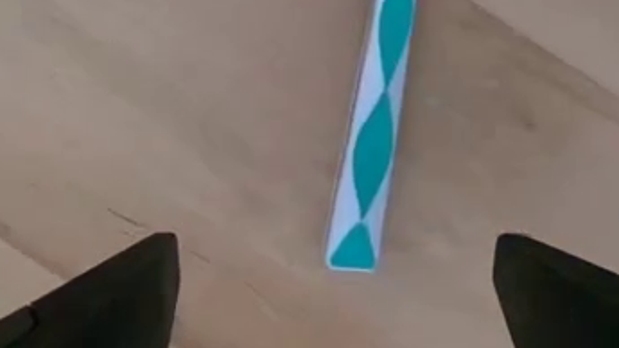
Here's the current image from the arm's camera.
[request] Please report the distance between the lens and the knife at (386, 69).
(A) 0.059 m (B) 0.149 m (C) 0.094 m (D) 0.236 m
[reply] B
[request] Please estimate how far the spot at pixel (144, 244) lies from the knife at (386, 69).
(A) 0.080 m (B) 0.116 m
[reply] A
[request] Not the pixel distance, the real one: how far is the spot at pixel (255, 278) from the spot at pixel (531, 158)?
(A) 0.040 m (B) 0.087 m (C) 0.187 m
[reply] B
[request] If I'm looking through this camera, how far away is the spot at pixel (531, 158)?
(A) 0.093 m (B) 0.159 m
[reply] B
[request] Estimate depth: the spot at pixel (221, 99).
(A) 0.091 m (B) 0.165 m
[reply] B
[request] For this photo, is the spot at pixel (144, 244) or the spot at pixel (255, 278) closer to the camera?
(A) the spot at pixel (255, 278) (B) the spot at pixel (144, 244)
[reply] B
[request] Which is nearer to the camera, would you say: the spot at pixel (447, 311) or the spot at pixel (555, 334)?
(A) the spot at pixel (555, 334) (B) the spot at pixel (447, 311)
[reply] A
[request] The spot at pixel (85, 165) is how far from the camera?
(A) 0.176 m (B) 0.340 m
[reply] A
